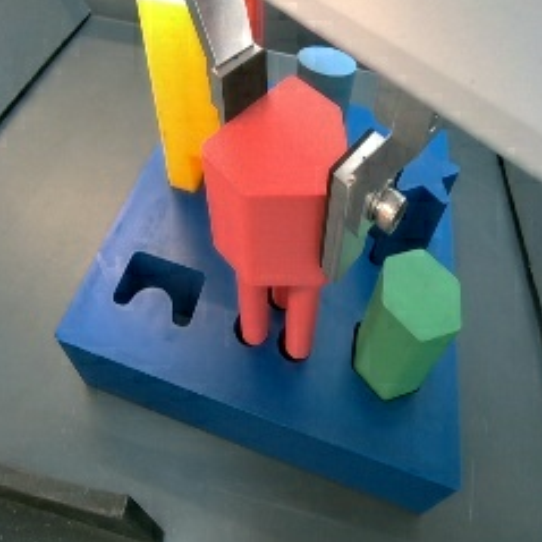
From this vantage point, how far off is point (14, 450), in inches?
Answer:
It's roughly 9 in from the lens.
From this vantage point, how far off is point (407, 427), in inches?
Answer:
It's roughly 7 in from the lens.
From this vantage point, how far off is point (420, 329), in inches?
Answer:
It's roughly 6 in from the lens.
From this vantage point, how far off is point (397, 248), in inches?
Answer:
It's roughly 9 in from the lens.
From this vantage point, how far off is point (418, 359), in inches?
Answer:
It's roughly 7 in from the lens.
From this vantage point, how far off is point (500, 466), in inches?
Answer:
It's roughly 9 in from the lens.
